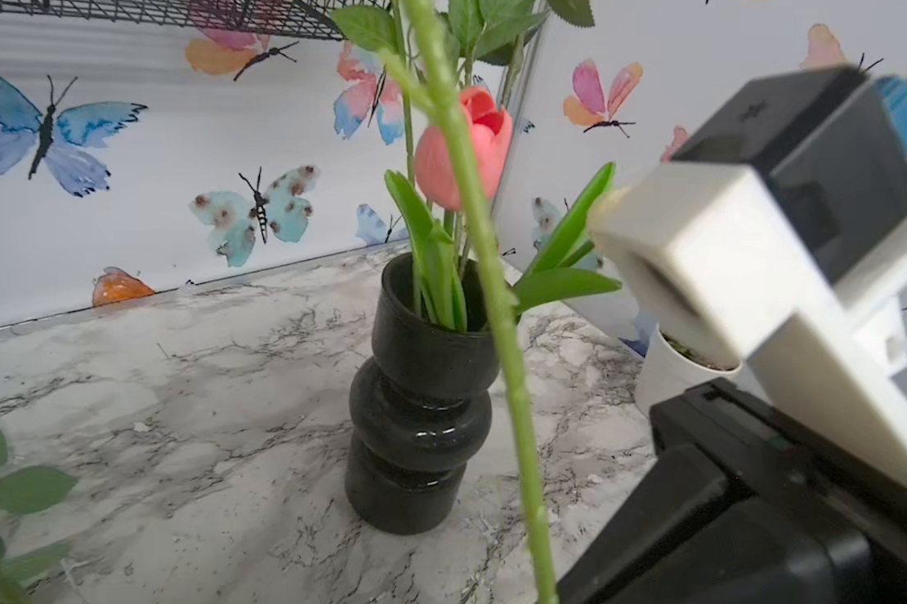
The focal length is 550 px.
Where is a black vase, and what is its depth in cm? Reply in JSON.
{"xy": [422, 388], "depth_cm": 34.0}
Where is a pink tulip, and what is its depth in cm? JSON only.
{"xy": [487, 120], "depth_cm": 19.9}
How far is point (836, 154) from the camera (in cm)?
9.0
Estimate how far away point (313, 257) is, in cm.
70.6
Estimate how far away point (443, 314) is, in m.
0.316
